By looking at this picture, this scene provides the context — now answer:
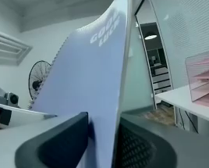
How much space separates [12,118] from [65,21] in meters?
3.063

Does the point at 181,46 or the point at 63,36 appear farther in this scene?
the point at 63,36

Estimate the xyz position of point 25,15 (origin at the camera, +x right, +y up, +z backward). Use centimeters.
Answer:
(-227.1, 183.0, -254.4)

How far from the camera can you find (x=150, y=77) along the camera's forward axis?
103.18 inches

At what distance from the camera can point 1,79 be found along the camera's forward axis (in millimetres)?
2171

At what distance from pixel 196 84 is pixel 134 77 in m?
1.981

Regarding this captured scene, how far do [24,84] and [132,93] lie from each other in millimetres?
2667

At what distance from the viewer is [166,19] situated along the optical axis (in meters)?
1.432

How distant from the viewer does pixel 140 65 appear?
2.598m

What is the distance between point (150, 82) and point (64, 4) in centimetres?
297.2

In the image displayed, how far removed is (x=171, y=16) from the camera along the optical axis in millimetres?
1290

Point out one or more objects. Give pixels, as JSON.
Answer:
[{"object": "notebook", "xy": [89, 86]}]

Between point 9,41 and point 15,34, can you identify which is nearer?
point 9,41

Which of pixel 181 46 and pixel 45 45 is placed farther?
pixel 45 45

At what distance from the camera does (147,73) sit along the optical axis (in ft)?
8.578

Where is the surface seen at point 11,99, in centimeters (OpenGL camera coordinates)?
(-16.8, -3.6, -18.4)

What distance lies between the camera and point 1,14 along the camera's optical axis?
1.891 m

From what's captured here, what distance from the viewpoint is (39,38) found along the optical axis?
2.610m
